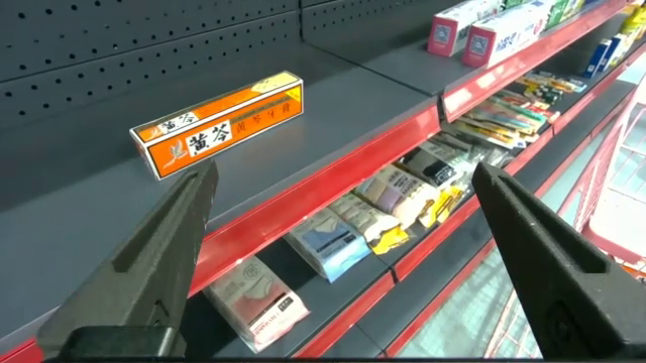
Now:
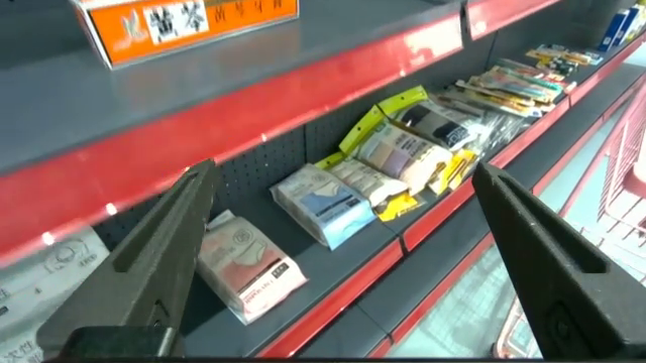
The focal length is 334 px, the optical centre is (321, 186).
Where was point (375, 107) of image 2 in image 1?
hidden
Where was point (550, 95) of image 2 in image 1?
[534, 126]
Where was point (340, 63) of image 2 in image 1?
[337, 167]
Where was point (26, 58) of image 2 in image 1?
[91, 166]
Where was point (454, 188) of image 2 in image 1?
[442, 221]
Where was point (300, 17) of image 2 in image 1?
[305, 112]
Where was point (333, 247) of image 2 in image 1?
[332, 280]
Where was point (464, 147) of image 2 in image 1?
[451, 184]
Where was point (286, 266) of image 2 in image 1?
[290, 300]
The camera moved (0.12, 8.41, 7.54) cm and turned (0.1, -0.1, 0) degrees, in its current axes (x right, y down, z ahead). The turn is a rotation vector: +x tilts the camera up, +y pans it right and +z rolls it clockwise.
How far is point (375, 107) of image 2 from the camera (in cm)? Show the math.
Match in image 1: hidden, so can't triangulate
Depth by eye ≈ 83.3 cm
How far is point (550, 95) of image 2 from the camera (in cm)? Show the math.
Match in image 1: (534, 126)
Lens distortion: small
Without the rotation = (534, 126) rotated by (-0.1, 0.1, 0) degrees = (535, 127)
Parallax in y = 127 - 95 = 32 px
Pixels from centre = 127 - 186 = -59 px
Depth = (focal length × move down - pixels from centre × move ahead) / parallax = (334 × 8.41 - (-59) × 7.54) / 32 = (2808.94 - (-444.86)) / 32 = 3253.8 / 32 = 101.7 cm
